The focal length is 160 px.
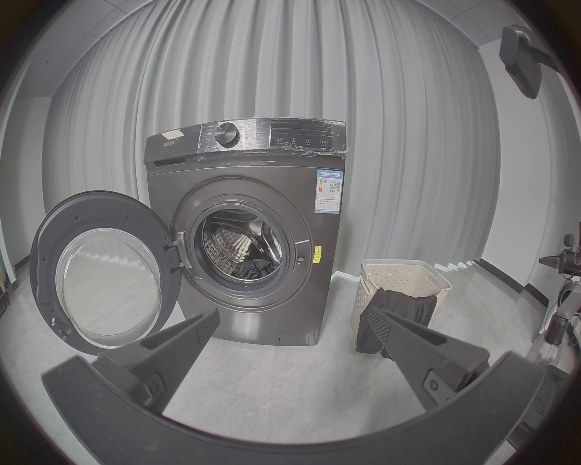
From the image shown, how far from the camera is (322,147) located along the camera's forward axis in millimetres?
352

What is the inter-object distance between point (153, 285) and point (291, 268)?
1.301ft

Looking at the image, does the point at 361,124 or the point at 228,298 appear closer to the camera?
the point at 228,298

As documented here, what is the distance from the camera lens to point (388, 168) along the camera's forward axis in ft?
2.984

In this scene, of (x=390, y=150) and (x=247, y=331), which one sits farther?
(x=390, y=150)

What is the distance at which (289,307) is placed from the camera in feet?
1.729

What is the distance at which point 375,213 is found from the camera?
101.4cm

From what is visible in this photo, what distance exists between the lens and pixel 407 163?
0.901m

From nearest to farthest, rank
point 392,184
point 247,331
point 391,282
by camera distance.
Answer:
point 247,331, point 391,282, point 392,184

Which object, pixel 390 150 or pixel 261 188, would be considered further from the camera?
pixel 390 150

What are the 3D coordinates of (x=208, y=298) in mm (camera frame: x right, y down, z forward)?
(-307, 250, 525)

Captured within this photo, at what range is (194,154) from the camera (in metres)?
0.359

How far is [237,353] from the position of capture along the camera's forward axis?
573mm

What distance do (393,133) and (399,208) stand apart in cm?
52.7

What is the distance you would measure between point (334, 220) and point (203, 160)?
39.3 cm

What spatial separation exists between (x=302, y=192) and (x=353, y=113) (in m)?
0.845

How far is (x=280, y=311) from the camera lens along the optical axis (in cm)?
53.6

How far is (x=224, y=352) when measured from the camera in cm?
56.7

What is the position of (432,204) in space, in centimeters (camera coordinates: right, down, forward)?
(111.6, -21.6, 96.6)

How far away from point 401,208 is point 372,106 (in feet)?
2.409

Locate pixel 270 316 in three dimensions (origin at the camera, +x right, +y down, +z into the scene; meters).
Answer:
(-0.072, 0.316, 0.545)

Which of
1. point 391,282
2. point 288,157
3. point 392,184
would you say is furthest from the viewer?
point 392,184

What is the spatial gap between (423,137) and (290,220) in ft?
3.904
